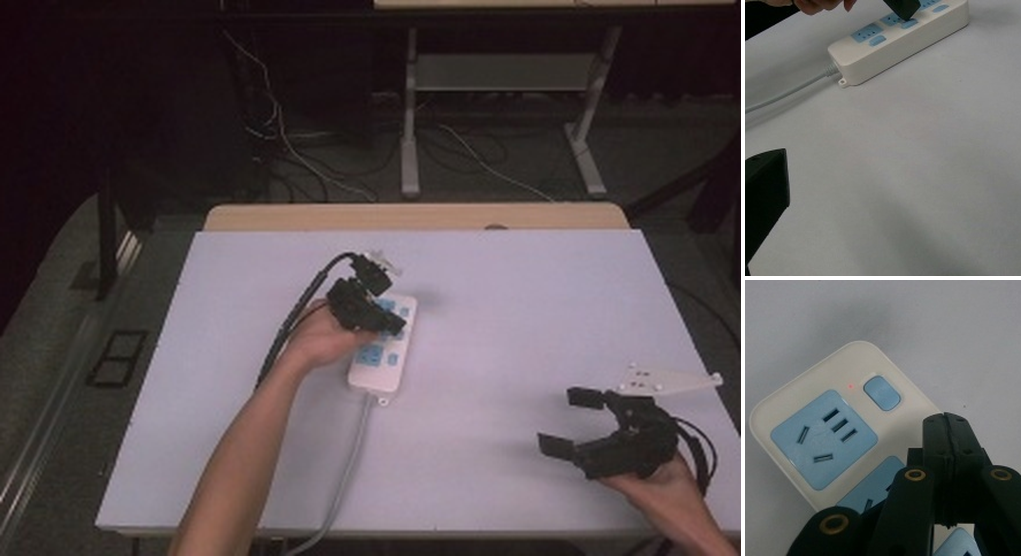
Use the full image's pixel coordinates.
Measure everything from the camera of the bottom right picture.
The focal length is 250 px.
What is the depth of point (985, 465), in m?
0.079
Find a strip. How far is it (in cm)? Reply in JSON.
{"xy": [862, 357], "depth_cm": 12.6}
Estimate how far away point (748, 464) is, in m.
0.126
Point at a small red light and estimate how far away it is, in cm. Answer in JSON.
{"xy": [850, 386], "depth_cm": 11.9}
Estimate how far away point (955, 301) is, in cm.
18.4
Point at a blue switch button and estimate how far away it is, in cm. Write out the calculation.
Pixel: (881, 392)
Opposite edges: (870, 380), (895, 406)
Span in pixels = √((895 − 870)² + (406 − 380)²) = 36 px
Physical span ≈ 1.8 cm
Depth = focal length × physical span / span in pixels = 250 × 1.8 / 36 = 12.5 cm
